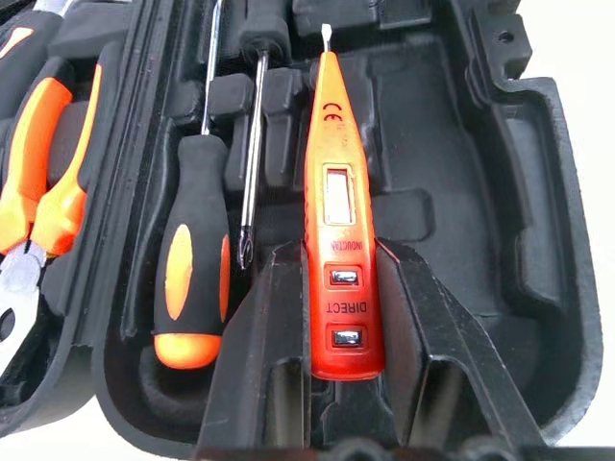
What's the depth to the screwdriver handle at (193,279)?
12.2 cm.
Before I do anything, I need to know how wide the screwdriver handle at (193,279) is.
2.2 cm
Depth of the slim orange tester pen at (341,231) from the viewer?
Estimated at 9.3 cm.
